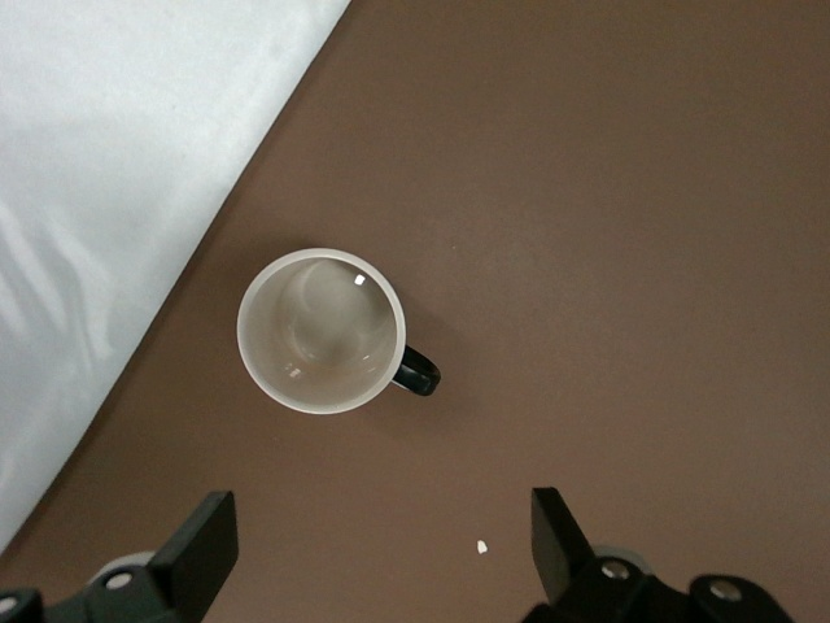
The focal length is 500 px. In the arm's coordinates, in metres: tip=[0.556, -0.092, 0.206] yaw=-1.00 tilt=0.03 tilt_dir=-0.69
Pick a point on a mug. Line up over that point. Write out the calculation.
Mug: pixel (318, 331)
Going straight down, the gripper lands at: (391, 364)
Gap right in the picture: about -0.053 m
Gap up in the picture: about 0.026 m
Picture right, in the arm's axes = (cos(yaw), sin(yaw)) = (cos(-1.00), sin(-1.00)) = (0.540, -0.841)
Picture up, in the arm's axes = (-sin(yaw), cos(yaw)) = (0.841, 0.540)
Move = gap right * picture right + gap up * picture up = -0.053 * (0.540, -0.841) + 0.026 * (0.841, 0.540) = (-0.007, 0.059) m
Target = tip + move = (0.556, -0.092) + (-0.007, 0.059) = (0.549, -0.033) m
Length of the move = sqrt((-0.007)^2 + 0.059^2) = 0.059 m
Already lined up (within 0.02 m)? 0.059 >= 0.02, so no
